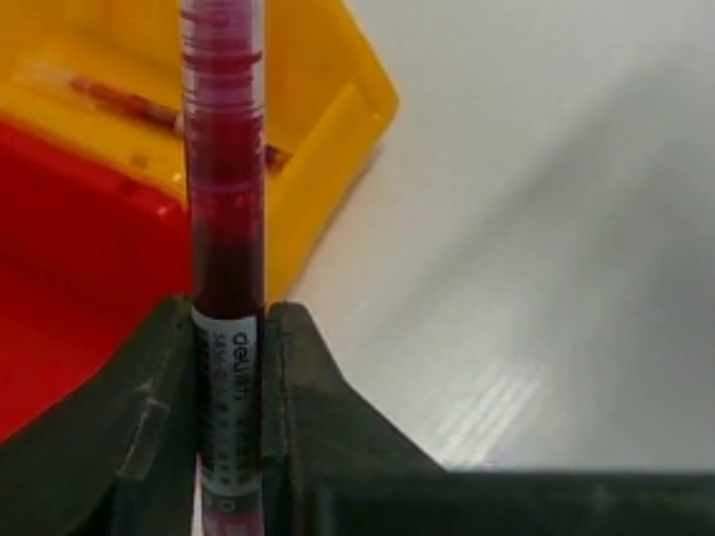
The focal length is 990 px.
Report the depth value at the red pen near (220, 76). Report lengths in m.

0.109

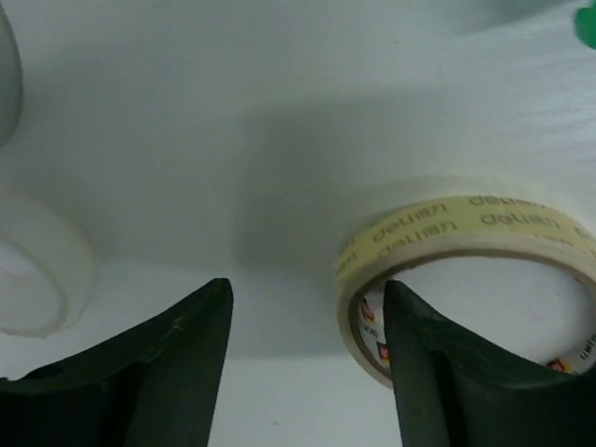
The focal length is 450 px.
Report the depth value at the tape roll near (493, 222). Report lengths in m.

0.110

